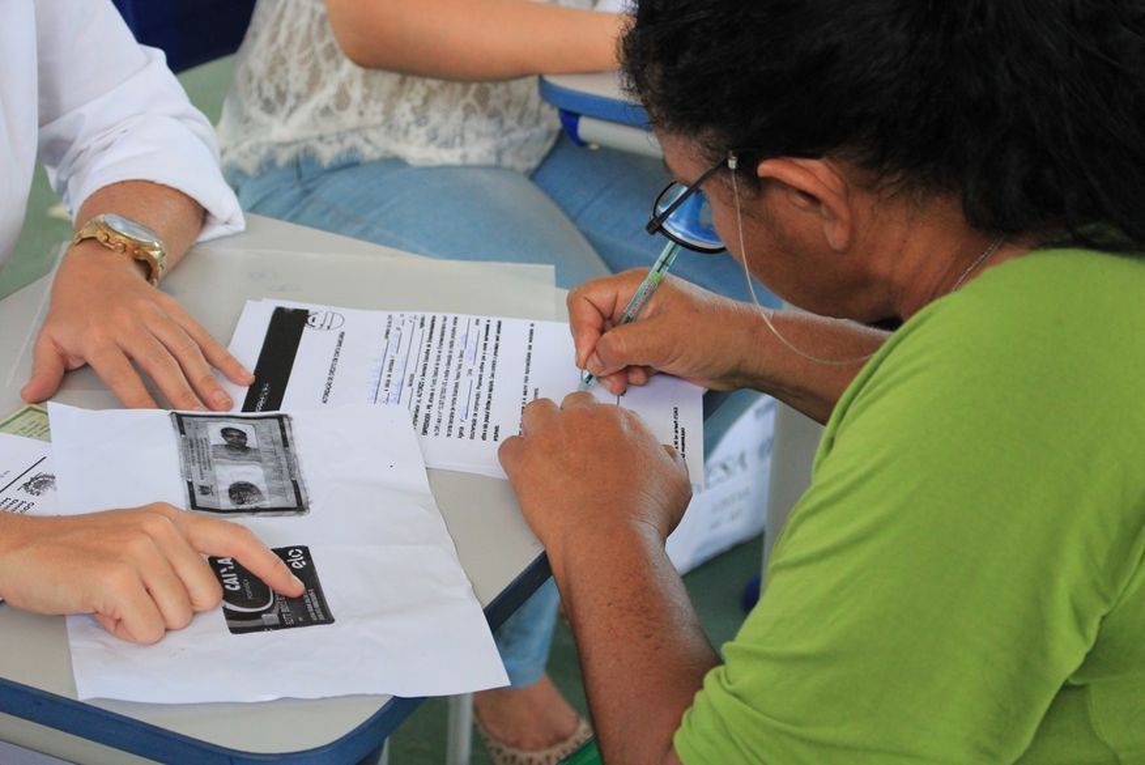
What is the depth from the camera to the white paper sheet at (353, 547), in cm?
88.9
